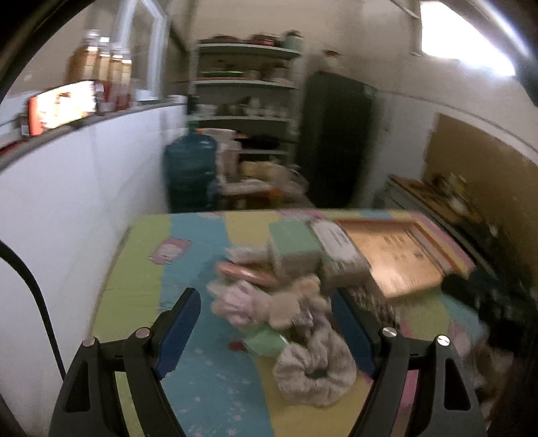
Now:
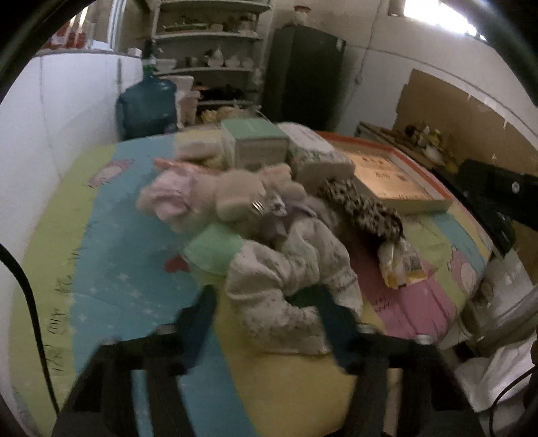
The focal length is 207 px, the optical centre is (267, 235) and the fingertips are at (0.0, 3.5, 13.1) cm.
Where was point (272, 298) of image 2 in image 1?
[298, 376]
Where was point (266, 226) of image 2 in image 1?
[299, 330]
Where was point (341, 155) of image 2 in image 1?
[361, 261]
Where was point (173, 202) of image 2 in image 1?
[241, 315]
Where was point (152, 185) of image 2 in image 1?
[225, 299]
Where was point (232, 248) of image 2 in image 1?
[277, 345]
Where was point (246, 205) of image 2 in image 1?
[288, 324]
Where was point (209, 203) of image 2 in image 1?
[264, 318]
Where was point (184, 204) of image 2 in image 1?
[248, 317]
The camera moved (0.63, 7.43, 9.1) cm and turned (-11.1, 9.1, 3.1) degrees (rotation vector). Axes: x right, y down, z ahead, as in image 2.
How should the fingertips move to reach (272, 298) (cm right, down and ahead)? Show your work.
Match in image 1: (298, 376)
Lens distortion: too large to triangulate
Depth by eye ≈ 12.1 cm
Right of the camera ≈ 0.3 cm
Down from the camera ≈ 3.9 cm
Offset = (right, down, depth) − fingertips = (0.3, 3.9, 12.1) − (0.0, 3.5, 13.1) = (0.3, 0.4, -1.0) cm
Between the fingers? yes
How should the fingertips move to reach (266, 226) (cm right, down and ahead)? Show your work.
Match in image 1: (299, 330)
Lens distortion: too large to triangulate
Depth by eye ≈ 15.9 cm
Right of the camera = (x − centre x) × depth / focal length = (266 − 267) × 15.9 / 207 = -0.1 cm
Down from the camera = (y − centre y) × depth / focal length = (226 − 235) × 15.9 / 207 = -0.7 cm
Offset = (right, down, depth) − fingertips = (-0.1, -0.7, 15.9) − (0.0, 3.5, 13.1) = (-0.1, -4.2, 2.8) cm
Between the fingers? no
